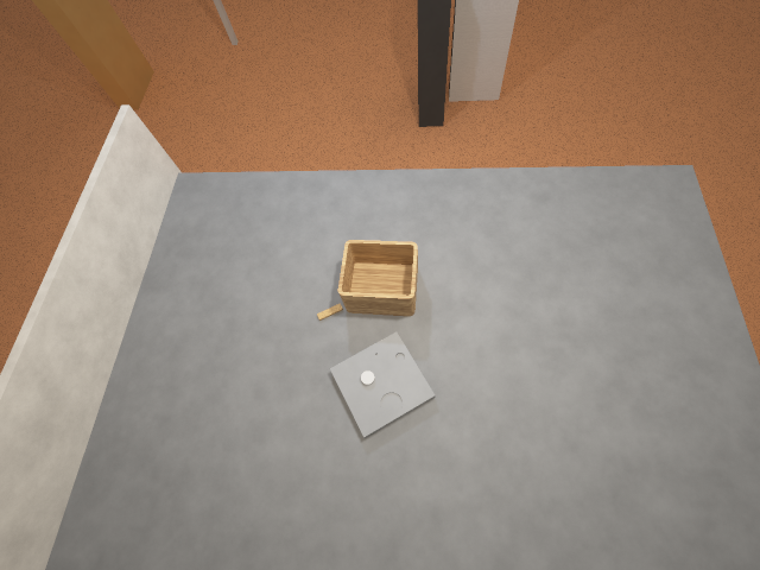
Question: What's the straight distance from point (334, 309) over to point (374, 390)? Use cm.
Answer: 20.5 centimetres

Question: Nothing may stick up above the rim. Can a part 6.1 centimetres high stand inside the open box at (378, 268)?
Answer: Yes

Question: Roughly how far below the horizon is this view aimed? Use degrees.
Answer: 64°

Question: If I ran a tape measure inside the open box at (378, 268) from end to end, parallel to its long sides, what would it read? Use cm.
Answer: 14.0 centimetres

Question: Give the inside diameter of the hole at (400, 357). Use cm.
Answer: 1.9 centimetres

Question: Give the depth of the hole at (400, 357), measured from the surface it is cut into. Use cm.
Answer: 0.5 centimetres

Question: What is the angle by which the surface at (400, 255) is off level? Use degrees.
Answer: 90°

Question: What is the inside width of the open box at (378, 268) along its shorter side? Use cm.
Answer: 11.6 centimetres

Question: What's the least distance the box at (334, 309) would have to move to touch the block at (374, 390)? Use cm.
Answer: 11.2 centimetres

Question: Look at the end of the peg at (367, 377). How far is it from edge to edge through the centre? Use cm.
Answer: 2.7 centimetres

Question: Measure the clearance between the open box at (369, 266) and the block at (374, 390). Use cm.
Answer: 4.4 centimetres

